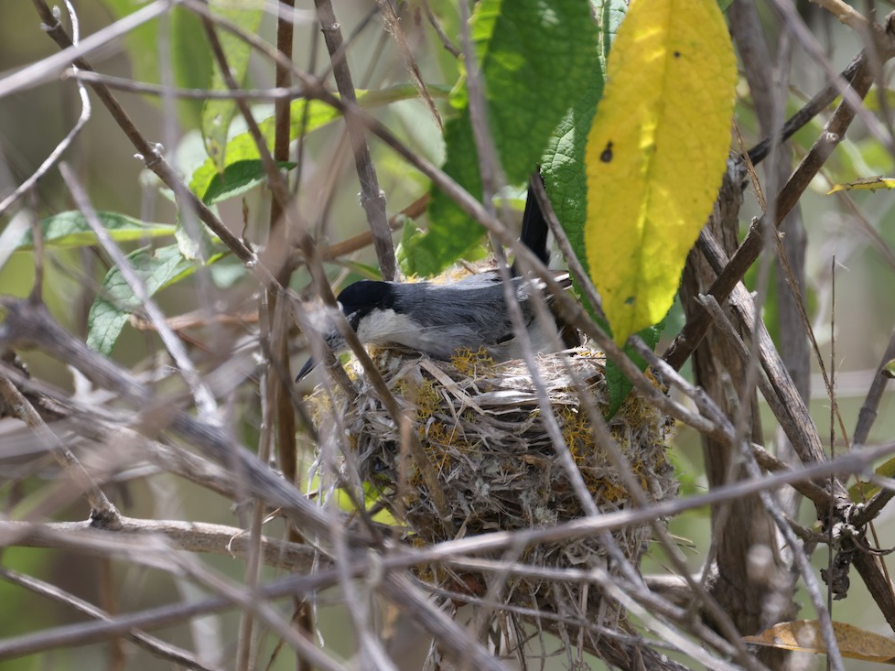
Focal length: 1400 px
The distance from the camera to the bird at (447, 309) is 38.2 cm.
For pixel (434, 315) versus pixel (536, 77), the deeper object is pixel (434, 315).
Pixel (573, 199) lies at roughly 25.7 cm from the camera.
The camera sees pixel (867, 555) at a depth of 29.1 cm.
